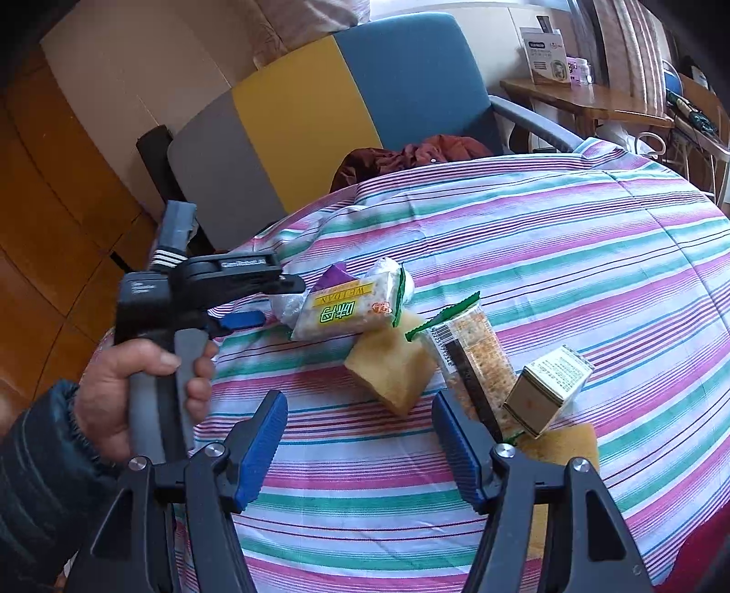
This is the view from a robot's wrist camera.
[INFO] camera-to-pixel (342, 369) distance (cm): 24.6
[INFO] measured distance pixel (430, 183) to pixel (448, 273) (cm): 16.3
[INFO] estimated depth of pixel (355, 453) (cm): 19.4
[INFO] distance from pixel (551, 209) to pixel (169, 433) (cm): 42.1
